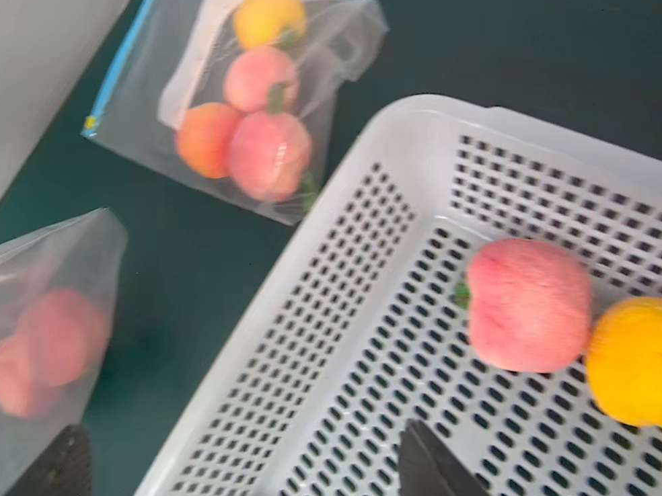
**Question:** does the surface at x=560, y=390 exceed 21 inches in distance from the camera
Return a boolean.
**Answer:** False

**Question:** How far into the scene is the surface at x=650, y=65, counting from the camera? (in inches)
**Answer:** 15.5

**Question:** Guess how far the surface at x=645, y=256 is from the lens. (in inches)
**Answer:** 11.4

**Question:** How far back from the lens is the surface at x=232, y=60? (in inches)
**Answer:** 16.2

